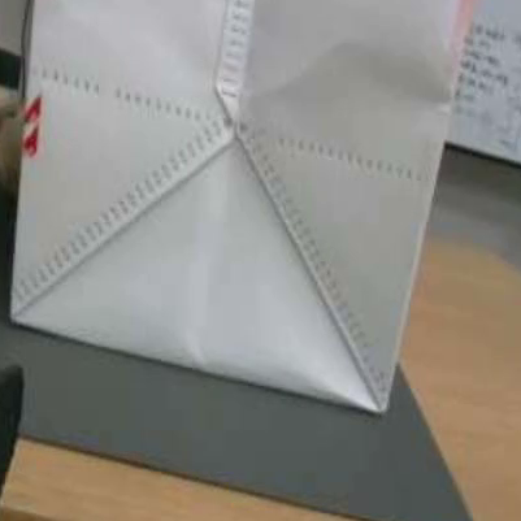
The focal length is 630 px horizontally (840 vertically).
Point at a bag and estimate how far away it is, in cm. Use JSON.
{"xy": [243, 56], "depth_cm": 28.9}
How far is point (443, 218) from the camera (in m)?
2.927
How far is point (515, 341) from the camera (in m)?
0.471
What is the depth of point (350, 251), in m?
0.303
